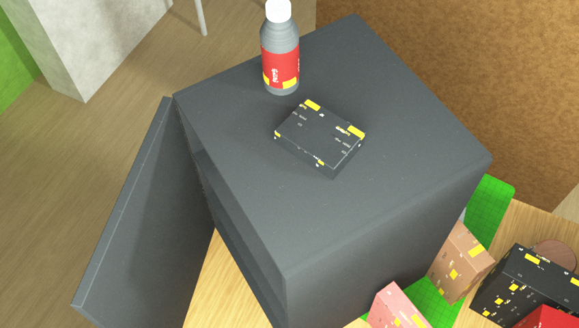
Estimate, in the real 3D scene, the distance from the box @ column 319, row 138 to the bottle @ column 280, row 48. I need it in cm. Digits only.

12.1

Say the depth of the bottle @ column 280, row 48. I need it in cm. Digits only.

65.0

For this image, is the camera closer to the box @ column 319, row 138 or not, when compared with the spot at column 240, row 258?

yes

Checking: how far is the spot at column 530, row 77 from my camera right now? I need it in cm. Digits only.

130.7

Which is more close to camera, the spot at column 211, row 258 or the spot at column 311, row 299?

spot at column 311, row 299

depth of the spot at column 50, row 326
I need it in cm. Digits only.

185.7

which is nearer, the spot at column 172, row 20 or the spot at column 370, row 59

spot at column 370, row 59

